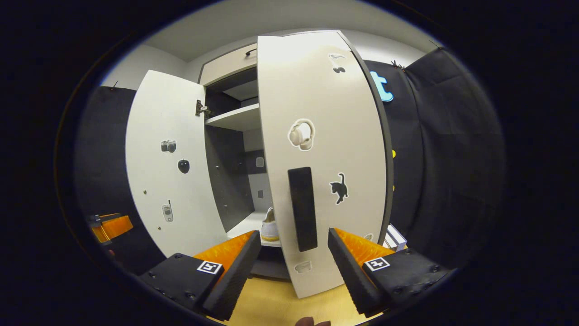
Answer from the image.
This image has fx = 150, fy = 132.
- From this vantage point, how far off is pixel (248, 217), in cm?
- 61.1 centimeters
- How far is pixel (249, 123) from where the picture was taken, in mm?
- 520 millimeters
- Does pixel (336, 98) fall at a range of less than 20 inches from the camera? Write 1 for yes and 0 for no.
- 1
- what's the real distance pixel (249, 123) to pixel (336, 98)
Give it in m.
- 0.375 meters
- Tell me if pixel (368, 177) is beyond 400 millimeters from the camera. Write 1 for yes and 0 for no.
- 0
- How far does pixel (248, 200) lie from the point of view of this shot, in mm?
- 657 millimeters
